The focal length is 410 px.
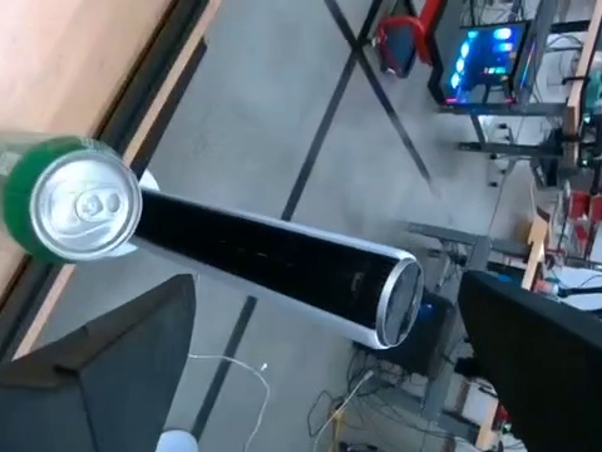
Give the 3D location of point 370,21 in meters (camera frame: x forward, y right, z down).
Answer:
(2.058, 0.346, -1.019)

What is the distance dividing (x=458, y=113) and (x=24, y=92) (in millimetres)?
3041

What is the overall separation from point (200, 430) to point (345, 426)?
1.266 metres

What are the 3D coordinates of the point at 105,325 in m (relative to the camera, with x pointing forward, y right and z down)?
(0.075, -0.037, 0.019)

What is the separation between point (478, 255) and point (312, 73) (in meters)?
1.423

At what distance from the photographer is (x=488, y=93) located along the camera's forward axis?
2.762 metres

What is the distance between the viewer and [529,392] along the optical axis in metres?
0.083

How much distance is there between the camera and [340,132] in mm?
2026

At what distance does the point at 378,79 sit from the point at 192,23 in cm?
202.9

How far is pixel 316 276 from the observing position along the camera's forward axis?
2.327 ft

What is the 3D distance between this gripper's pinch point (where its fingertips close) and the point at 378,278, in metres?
0.552

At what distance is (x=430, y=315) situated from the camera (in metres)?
2.406

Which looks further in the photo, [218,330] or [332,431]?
[332,431]

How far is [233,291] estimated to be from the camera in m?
1.699

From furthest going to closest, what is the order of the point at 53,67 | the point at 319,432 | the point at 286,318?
1. the point at 319,432
2. the point at 286,318
3. the point at 53,67

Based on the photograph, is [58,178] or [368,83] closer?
[58,178]

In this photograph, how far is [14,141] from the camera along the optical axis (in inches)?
8.33

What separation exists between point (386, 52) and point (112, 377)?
7.371 ft

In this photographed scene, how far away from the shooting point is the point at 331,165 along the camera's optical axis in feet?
6.651

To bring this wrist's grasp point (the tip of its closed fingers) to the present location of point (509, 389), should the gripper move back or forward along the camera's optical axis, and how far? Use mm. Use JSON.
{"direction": "back", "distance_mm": 21}

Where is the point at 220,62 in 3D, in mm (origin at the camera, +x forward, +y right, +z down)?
(1385, -276, -556)

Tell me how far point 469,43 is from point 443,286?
5.343 feet

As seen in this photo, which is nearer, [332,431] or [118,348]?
[118,348]

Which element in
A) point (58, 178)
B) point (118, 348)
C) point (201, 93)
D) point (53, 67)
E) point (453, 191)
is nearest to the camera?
point (118, 348)

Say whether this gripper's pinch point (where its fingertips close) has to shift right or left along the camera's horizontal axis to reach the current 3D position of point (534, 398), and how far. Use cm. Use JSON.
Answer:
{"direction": "right", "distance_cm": 3.9}

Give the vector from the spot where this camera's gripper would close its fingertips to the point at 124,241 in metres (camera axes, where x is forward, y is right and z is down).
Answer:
(0.112, -0.103, -0.010)

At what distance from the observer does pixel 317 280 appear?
70.9cm
